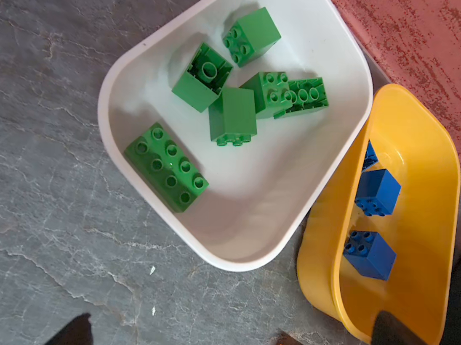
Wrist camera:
[request] Quick check: is the white tub located at (267,177) more than 30 cm wide?
[A] Yes
[B] No
[reply] [B] No
[request] Toward which side of the frame must the white tub located at (267,177) be moved to get to the blue brick located at (380,189)? Pick left or right.
[A] right
[B] left
[reply] [A] right
[request] Which lateral direction should the eight-stud green brick located at (155,156) be displaced in so that it is horizontally centred in the frame, the camera remaining stationary?
[A] right
[B] left
[reply] [A] right
